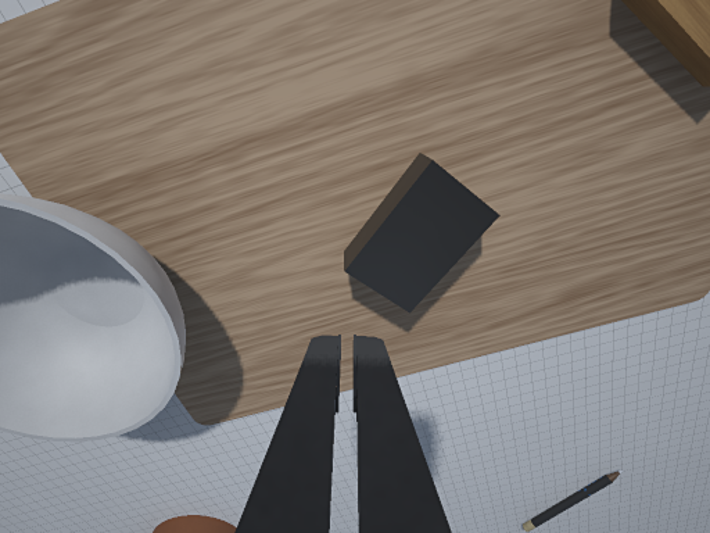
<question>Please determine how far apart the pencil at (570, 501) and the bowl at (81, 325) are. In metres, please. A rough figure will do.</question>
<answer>0.44 m.</answer>
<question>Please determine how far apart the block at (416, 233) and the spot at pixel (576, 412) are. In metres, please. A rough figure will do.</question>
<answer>0.23 m.</answer>
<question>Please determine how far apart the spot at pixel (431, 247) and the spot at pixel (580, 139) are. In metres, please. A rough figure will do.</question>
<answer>0.10 m.</answer>
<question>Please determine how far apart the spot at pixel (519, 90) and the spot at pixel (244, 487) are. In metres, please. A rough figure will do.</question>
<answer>0.36 m.</answer>
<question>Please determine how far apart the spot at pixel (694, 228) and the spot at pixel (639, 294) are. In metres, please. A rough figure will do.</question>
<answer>0.05 m.</answer>
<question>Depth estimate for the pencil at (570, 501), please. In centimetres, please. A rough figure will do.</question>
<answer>32 cm.</answer>
